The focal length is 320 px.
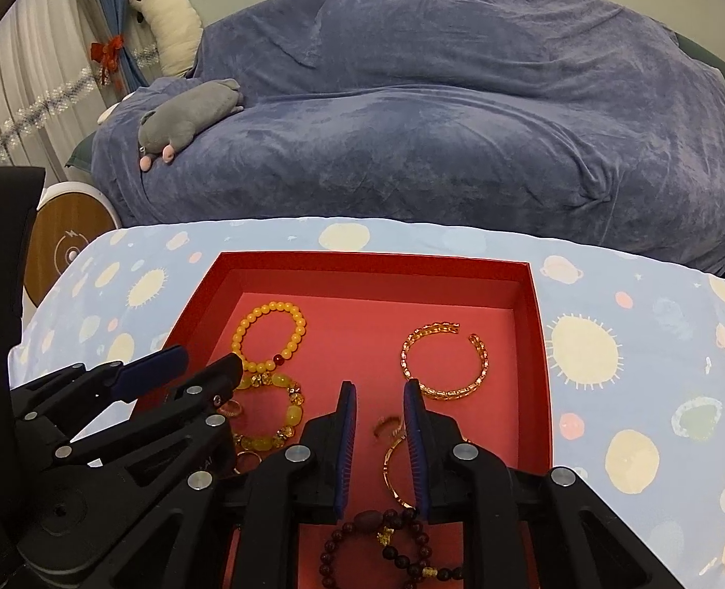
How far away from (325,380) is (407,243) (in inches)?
5.96

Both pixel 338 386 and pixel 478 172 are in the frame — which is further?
pixel 478 172

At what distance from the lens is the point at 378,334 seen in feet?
0.756

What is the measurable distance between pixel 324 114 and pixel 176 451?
2.924 feet

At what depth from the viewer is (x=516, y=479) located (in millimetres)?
68

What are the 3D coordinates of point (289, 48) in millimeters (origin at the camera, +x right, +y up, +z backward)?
(-299, 967, -963)

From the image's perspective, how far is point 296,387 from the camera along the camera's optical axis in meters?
0.207

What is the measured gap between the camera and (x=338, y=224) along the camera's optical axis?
1.080ft

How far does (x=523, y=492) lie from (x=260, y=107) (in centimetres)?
127.1

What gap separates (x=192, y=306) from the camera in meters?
0.219

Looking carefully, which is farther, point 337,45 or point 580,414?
point 337,45

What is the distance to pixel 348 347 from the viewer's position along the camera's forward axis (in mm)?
227

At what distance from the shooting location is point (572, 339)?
0.657 ft

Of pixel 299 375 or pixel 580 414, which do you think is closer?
pixel 580 414

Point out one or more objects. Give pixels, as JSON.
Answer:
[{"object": "small open hoop", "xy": [389, 425]}, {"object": "thin gold bangle", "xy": [396, 471]}, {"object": "dark red bead bracelet", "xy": [371, 566]}]

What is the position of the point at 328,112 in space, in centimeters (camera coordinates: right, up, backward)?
(-10.0, 50.5, -78.8)

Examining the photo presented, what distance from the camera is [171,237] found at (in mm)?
391

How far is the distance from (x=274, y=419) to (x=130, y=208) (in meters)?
1.141
